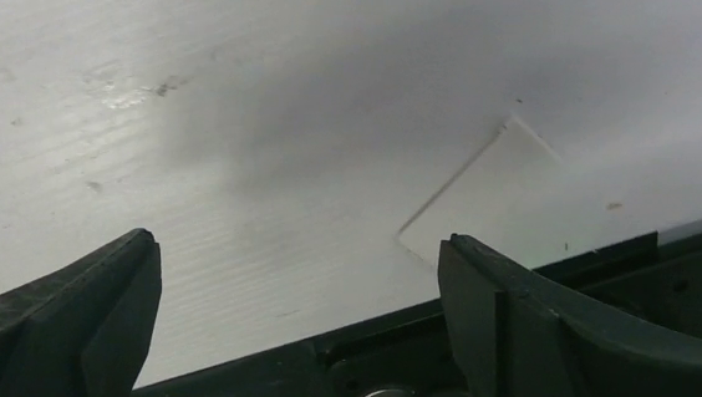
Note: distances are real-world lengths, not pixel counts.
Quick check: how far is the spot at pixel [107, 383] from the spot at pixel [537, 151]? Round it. 6 inches
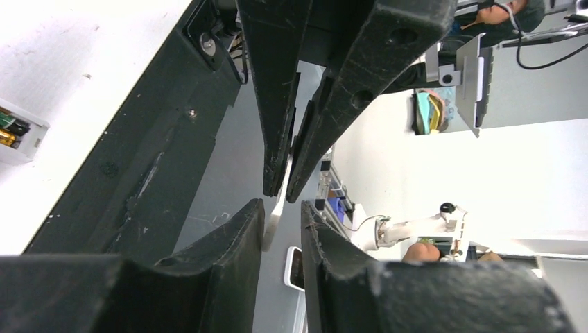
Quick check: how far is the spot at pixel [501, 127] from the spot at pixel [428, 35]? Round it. 109 inches
